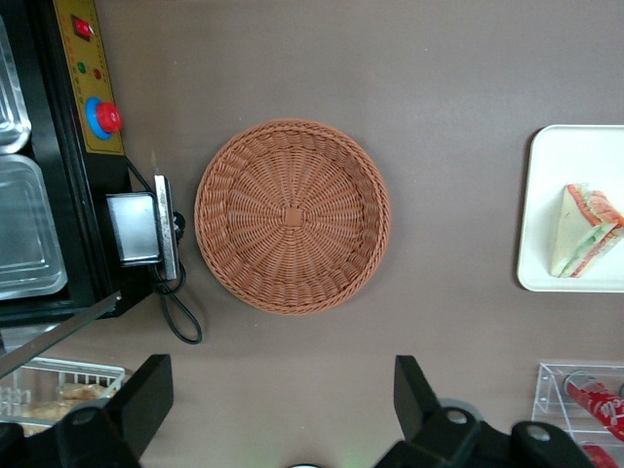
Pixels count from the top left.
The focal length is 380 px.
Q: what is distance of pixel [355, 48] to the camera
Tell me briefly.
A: Estimated at 0.567 meters.
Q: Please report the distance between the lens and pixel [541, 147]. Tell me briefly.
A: 0.584 meters from the camera.
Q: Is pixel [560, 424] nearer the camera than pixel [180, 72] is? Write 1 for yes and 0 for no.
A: 0
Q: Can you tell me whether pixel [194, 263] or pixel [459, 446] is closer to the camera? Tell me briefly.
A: Pixel [459, 446] sits closer.
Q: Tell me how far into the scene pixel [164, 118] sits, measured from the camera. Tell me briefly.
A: Around 0.593 meters.
